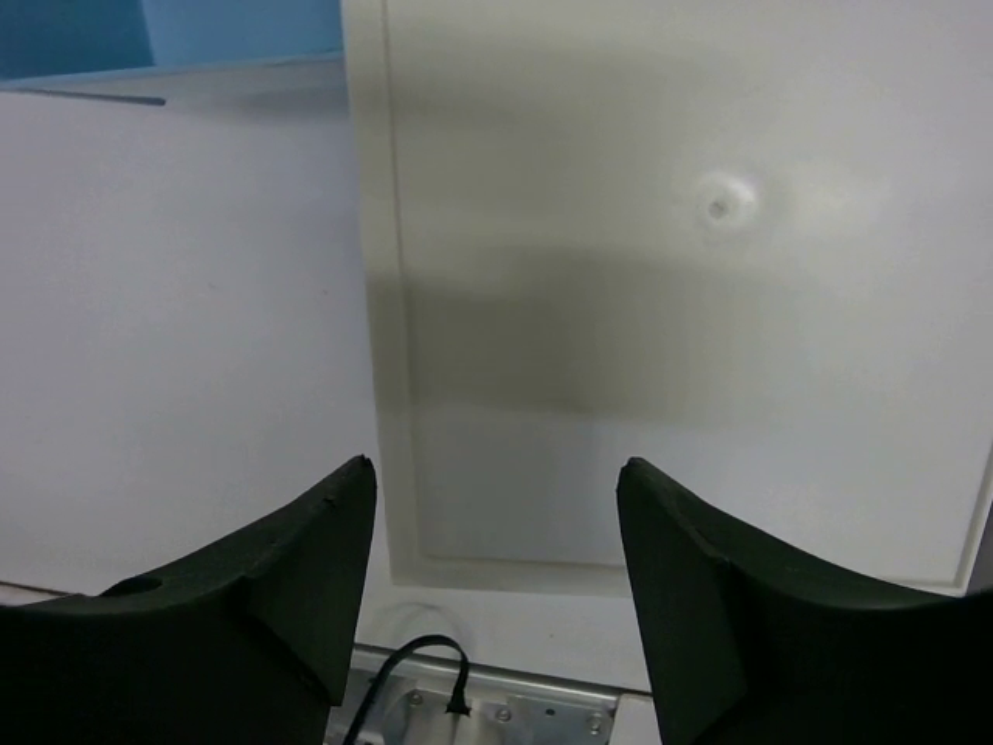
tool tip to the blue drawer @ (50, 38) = 0.18 m
